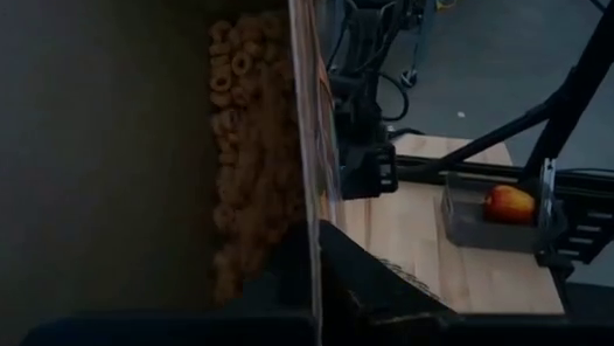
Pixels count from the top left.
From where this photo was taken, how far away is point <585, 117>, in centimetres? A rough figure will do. approx. 267 cm
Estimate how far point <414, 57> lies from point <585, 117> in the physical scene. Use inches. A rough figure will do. approx. 48 in
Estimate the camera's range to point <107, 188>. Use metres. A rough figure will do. approx. 0.17 m
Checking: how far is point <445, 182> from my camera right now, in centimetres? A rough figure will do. approx. 83 cm
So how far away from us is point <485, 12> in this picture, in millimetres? approx. 4140 mm
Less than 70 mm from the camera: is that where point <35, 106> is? nope
